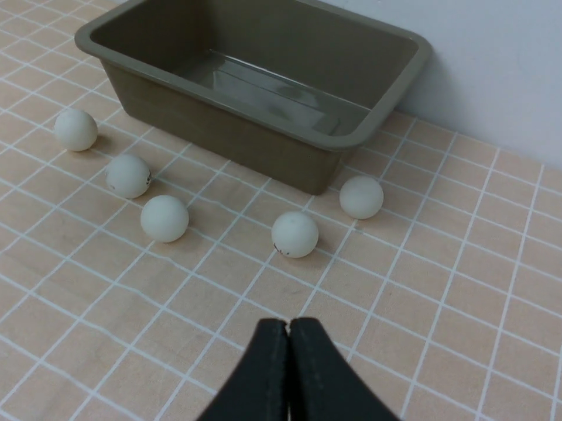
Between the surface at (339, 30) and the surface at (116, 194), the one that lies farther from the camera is the surface at (339, 30).
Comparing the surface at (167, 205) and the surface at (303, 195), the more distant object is the surface at (303, 195).
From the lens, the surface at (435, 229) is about 49.7 centimeters away.
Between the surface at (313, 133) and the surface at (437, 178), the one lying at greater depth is the surface at (437, 178).
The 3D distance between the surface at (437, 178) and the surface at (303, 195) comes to 14.4 centimeters.
